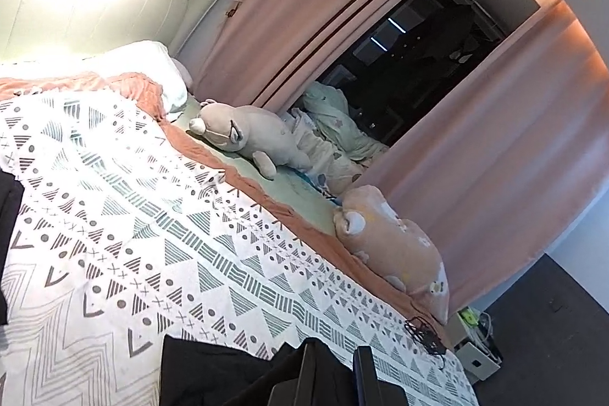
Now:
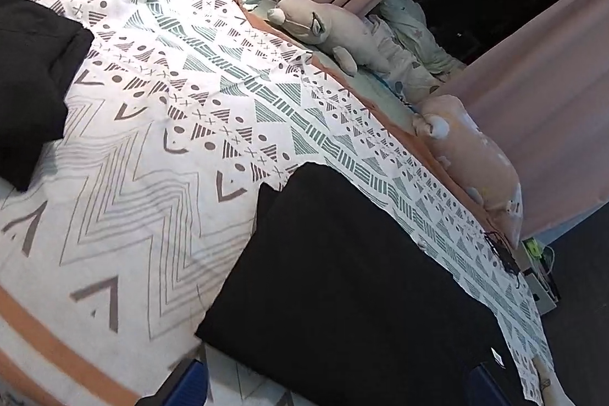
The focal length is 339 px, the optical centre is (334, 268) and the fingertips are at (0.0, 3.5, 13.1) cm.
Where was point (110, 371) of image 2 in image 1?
out of view
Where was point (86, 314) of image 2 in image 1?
out of view
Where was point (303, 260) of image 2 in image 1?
[196, 402]
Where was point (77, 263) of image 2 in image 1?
out of view
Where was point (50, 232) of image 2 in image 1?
[12, 397]
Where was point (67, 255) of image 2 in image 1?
out of view
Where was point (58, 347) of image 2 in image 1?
out of view
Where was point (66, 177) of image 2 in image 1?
[15, 351]
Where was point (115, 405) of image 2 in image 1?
out of view
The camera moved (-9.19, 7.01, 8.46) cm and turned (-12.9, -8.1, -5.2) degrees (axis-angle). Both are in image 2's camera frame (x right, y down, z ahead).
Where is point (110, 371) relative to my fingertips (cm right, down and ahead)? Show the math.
In image 1: out of view, so can't triangulate
Estimated depth ≈ 16.5 cm
Right of the camera ≈ -13.6 cm
Down from the camera ≈ 6.2 cm
From the fingertips = (right, down, depth) − fingertips = (-13.6, 6.2, 16.5) − (0.0, 3.5, 13.1) = (-13.6, 2.7, 3.4) cm
Would closing now pinch that exact spot? no
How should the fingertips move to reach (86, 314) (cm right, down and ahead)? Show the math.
In image 1: out of view, so can't triangulate
Estimated depth ≈ 16.8 cm
Right of the camera ≈ -15.4 cm
Down from the camera ≈ 2.9 cm
From the fingertips = (right, down, depth) − fingertips = (-15.4, 2.9, 16.8) − (0.0, 3.5, 13.1) = (-15.4, -0.6, 3.7) cm
Would closing now pinch that exact spot? no
